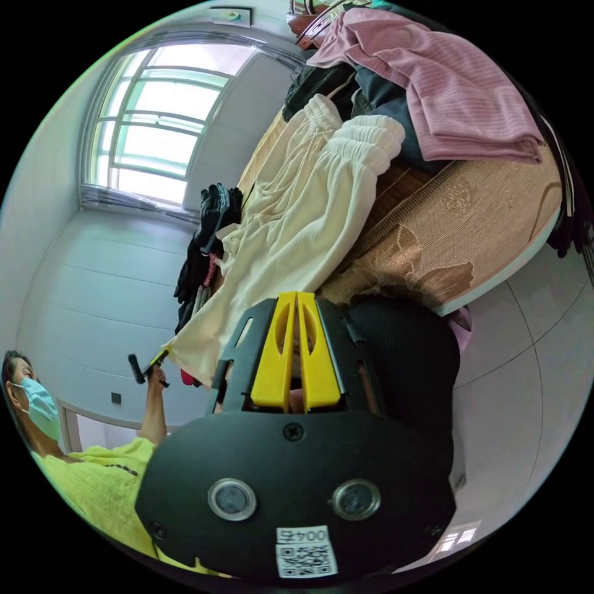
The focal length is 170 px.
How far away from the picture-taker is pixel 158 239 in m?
2.168

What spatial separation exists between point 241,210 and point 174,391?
78.51 inches

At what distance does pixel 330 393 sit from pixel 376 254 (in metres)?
0.203

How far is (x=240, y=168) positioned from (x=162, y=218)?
1619 mm

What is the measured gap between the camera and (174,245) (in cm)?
230.7

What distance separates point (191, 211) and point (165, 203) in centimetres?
53.7

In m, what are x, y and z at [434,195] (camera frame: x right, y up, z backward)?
(0.158, 0.126, -0.144)

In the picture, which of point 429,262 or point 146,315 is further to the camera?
point 146,315

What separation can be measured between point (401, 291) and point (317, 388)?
0.754 ft

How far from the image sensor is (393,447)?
0.040 m

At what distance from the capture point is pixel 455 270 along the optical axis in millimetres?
185

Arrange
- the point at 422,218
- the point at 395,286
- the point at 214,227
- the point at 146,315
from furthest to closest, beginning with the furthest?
1. the point at 146,315
2. the point at 214,227
3. the point at 395,286
4. the point at 422,218

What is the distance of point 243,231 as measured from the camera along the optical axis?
0.561m

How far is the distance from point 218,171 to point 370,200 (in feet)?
9.334

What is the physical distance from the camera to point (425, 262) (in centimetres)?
19.1

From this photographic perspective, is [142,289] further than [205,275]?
Yes

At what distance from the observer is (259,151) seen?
1107mm

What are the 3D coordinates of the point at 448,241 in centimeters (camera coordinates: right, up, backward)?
(18.6, 7.8, -16.2)

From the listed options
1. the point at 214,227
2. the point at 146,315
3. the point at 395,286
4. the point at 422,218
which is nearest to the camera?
the point at 422,218

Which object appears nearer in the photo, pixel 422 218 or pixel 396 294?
pixel 422 218

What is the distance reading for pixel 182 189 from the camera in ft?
6.996

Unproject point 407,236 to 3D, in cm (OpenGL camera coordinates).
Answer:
(13.4, 8.4, -18.4)

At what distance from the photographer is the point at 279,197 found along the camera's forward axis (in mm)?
396
